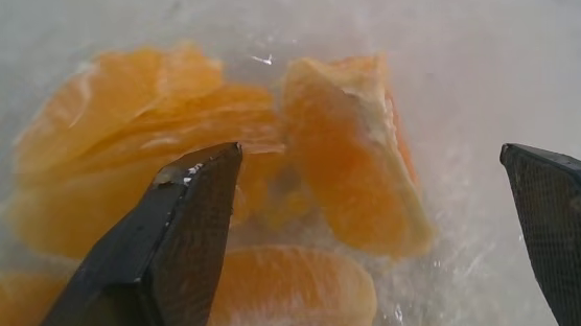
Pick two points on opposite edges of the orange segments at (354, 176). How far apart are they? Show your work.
Real size ≈ 5.5 cm
Edges: (321, 61), (377, 254)
Apparent size = √((377 - 321)² + (254 - 61)²) = 201 px
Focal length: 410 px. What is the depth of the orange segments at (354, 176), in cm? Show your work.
Depth = focal length · real size / apparent size = 410 · 5.5 / 201 = 11.2 cm
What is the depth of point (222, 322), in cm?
8.9
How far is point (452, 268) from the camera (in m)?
0.127
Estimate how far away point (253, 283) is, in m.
0.094
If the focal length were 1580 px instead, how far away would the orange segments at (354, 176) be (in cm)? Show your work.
Depth = focal length · real size / apparent size = 1580 · 5.5 / 201 = 43.2 cm
